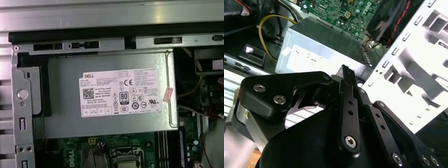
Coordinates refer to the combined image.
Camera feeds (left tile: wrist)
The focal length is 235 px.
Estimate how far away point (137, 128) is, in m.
0.224
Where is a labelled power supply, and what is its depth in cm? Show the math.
Pixel: (108, 92)
Edge pixels: (28, 91), (174, 82)
Span in pixels = sqrt((174 - 28)^2 + (91 - 82)^2) = 146 px
Physical span: about 13.9 cm
Distance = focal length * physical span / span in pixels = 235 * 13.9 / 146 = 22.4 cm
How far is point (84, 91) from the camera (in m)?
0.224
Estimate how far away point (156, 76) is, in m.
0.225
